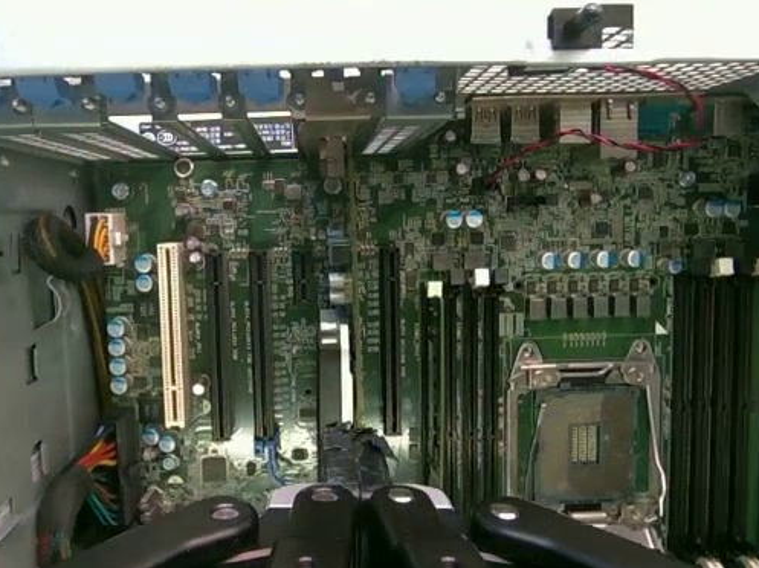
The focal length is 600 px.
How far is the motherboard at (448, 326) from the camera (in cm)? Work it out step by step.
Physical size ≈ 31.3 cm
Endpoints: (107, 311), (753, 340)
Size in pixels = √((753 − 107)² + (340 − 311)²) = 647 px
Distance = focal length × physical size / size in pixels = 600 × 31.3 / 647 = 29.0 cm
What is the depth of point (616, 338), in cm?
29.2
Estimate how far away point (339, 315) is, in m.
0.23
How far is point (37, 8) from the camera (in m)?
0.13
